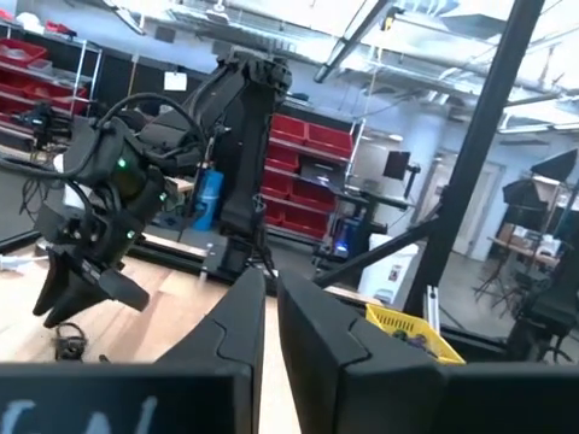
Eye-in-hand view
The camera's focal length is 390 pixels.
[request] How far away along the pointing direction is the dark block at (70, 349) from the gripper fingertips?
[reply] That'd be 25.8 centimeters.
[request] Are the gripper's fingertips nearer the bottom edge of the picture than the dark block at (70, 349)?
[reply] No.
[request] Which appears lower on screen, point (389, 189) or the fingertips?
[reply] In the image, the fingertips appear lower than point (389, 189).
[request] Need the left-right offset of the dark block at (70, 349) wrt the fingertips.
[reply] It's 19.5 centimeters left.
